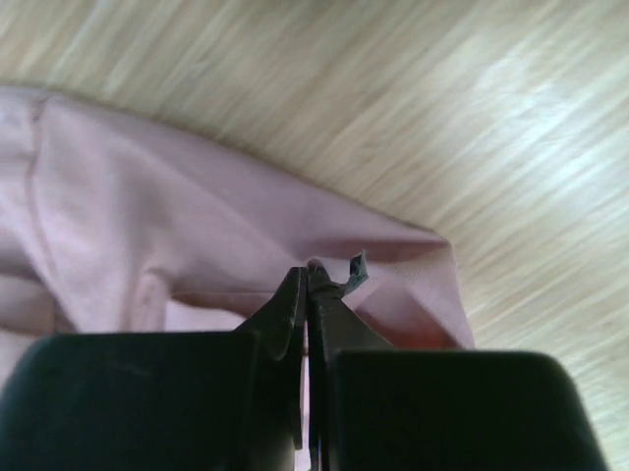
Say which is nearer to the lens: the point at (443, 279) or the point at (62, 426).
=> point at (62, 426)
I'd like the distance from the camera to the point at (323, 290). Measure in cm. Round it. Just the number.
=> 12
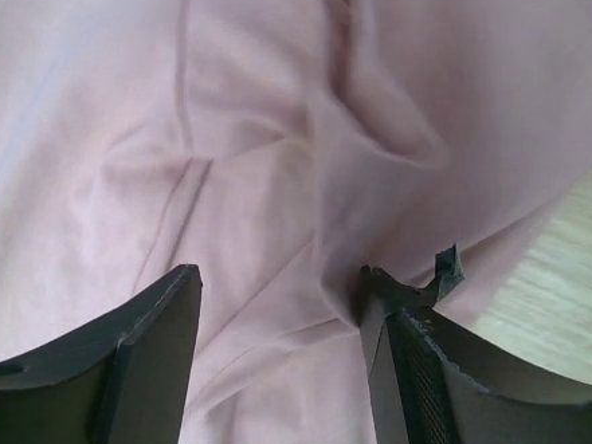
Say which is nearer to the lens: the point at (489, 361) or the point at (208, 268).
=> point at (489, 361)
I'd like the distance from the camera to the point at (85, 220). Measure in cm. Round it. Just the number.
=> 21
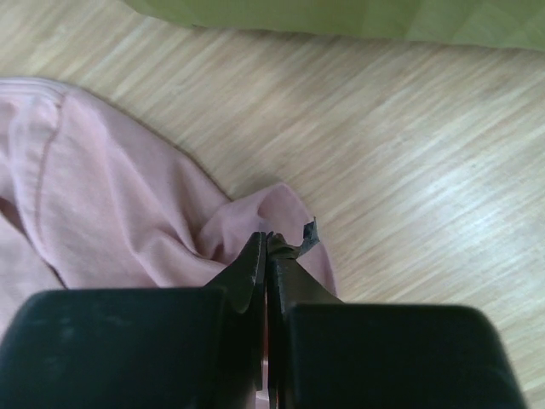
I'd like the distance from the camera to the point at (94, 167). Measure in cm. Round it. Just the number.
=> 18
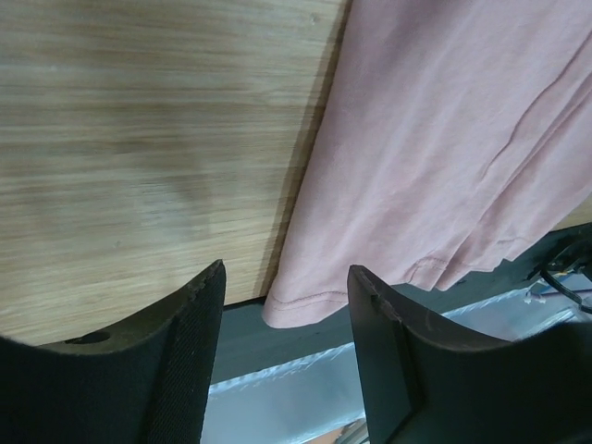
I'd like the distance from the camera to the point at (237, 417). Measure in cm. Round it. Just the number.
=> 37
